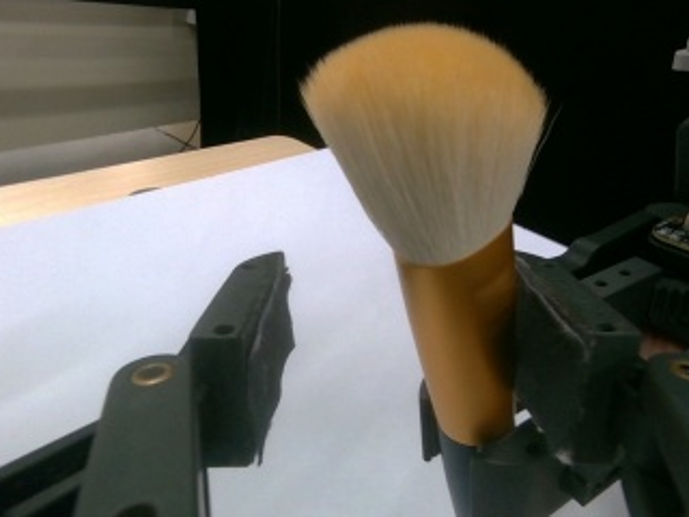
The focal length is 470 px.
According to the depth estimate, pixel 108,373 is 24.3 cm from the camera.
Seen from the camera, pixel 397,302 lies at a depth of 34.2 cm.
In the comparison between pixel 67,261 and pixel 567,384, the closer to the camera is pixel 567,384.
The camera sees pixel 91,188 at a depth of 43.4 cm.
